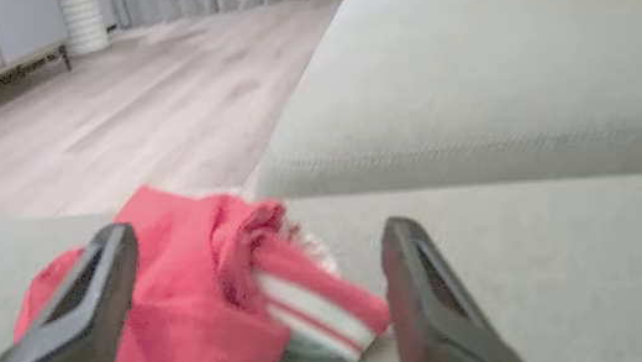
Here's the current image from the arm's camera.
Camera-to-surface at x=72, y=121 range? Report lengths in cm.
Answer:
~213.3 centimetres
quick q: the surface at x=162, y=231 farther from cam than the surface at x=594, y=116?
Answer:
no
I need the actual distance from the surface at x=222, y=179 to the surface at x=596, y=216, not the on-screen one. Report lengths in cm.
Answer:
~113.3 centimetres
Work out how much farther the surface at x=596, y=216 lies from the camera than the surface at x=358, y=320 does. Report lengths in cm.
Answer:
~9.5 centimetres
Quick one: depth of the surface at x=57, y=59? Report lengths in cm.
Answer:
~323.7 centimetres
Tell me if the surface at x=222, y=179 is nearer to the camera than 100 centimetres.
Answer:
no
What distance is there between the surface at x=57, y=59 and the surface at x=594, y=116? Report lengths in cm.
Answer:
~321.6 centimetres
